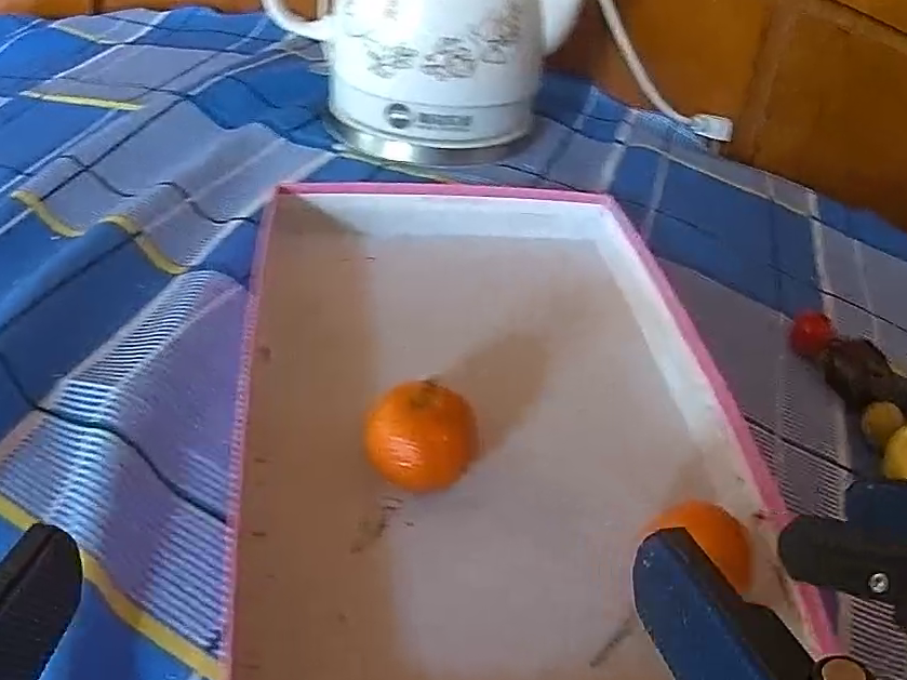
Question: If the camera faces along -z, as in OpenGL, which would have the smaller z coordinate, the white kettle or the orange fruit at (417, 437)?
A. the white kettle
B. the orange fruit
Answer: A.

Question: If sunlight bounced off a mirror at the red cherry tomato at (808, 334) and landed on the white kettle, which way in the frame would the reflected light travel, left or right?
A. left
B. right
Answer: A.

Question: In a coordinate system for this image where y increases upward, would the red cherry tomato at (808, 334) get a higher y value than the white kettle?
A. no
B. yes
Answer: A.

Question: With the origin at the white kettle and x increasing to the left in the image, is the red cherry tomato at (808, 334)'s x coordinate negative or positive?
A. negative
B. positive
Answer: A.

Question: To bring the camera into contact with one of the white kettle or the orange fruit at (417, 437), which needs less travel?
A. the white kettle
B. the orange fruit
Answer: B.

